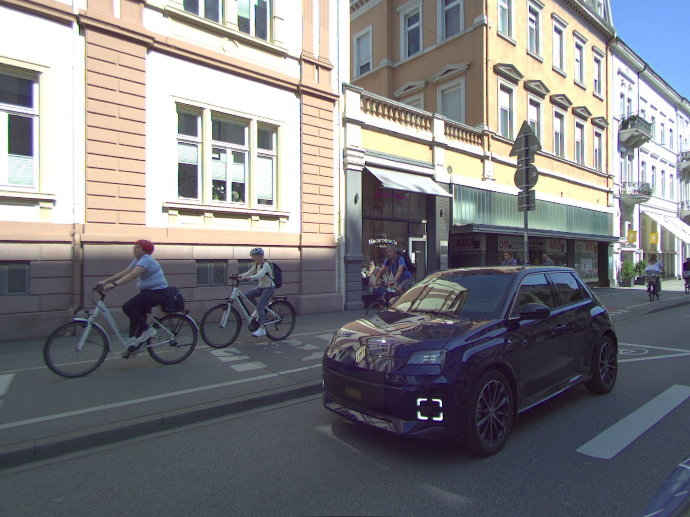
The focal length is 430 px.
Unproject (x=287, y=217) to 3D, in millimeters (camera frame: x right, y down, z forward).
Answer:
(-1518, -1035, 11330)

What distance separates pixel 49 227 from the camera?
797 centimetres

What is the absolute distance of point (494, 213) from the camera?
17047 mm

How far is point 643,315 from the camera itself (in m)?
13.0

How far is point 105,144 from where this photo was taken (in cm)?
850

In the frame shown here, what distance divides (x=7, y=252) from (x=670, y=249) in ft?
133

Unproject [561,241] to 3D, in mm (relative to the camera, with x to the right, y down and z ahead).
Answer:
(10683, -796, 21034)

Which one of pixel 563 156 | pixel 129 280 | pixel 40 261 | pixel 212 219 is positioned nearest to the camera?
pixel 129 280

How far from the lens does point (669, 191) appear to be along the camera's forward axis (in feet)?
110

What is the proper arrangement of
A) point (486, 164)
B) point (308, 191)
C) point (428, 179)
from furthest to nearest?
1. point (486, 164)
2. point (428, 179)
3. point (308, 191)

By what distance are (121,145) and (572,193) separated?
69.8 feet

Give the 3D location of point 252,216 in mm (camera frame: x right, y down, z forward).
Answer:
(-2292, -1010, 10634)

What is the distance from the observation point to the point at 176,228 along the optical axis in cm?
945

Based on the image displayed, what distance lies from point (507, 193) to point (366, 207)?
589 centimetres

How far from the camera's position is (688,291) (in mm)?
21445

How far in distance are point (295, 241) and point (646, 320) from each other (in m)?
9.75

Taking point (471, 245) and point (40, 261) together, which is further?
point (471, 245)

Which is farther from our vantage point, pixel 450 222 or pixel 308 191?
pixel 450 222

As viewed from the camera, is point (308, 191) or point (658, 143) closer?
point (308, 191)

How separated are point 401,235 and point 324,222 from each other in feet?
18.9

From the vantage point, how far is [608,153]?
2545 cm

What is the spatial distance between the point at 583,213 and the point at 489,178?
8703 mm

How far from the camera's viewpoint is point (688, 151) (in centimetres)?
3520
